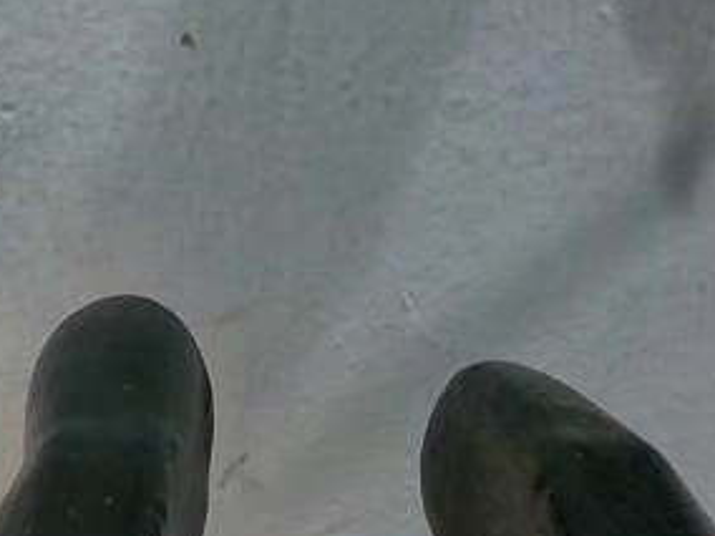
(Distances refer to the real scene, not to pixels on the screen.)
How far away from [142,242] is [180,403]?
0.09 meters

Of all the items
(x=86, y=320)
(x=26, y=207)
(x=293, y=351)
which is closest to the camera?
(x=86, y=320)

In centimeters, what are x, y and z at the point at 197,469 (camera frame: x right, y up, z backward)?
(-1.4, -1.8, -8.9)

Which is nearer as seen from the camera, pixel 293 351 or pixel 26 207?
pixel 26 207

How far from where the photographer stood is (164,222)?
17.1cm

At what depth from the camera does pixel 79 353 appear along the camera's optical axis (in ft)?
0.30

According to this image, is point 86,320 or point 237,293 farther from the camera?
point 237,293

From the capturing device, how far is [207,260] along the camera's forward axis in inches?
6.98

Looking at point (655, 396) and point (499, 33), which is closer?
point (499, 33)

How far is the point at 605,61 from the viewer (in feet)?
0.60

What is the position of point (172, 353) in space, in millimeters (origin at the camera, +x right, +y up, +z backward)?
(-18, -8, -94)

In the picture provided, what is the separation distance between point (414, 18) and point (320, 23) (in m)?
0.02

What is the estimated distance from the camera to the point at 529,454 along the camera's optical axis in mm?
81

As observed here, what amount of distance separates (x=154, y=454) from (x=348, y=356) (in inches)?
4.93

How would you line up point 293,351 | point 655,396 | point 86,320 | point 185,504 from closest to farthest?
point 185,504 < point 86,320 < point 293,351 < point 655,396

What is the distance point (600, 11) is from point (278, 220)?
0.06m

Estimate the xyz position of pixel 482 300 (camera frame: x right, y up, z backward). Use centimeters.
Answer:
(2.3, -0.7, -20.1)

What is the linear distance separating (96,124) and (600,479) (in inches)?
4.34

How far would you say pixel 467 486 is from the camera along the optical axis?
9.5cm

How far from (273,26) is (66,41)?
3.2cm

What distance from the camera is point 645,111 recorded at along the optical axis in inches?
7.50

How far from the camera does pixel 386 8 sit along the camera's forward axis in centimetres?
16.6

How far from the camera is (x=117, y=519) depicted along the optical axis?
2.52 inches
